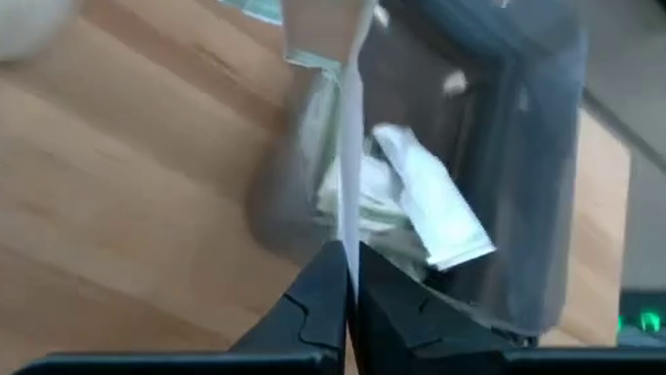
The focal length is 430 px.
In terms of distance to the camera, between the point at (589, 8) and the point at (76, 182) the larger belongs to the point at (589, 8).
In terms of distance to the camera, between the point at (636, 77) and the point at (81, 231) the larger belongs to the point at (636, 77).
In terms of distance to the camera, between the point at (527, 74) and the point at (646, 155) the larger belongs to the point at (646, 155).
The point at (646, 81) has a depth from the camera of 2.38 metres.
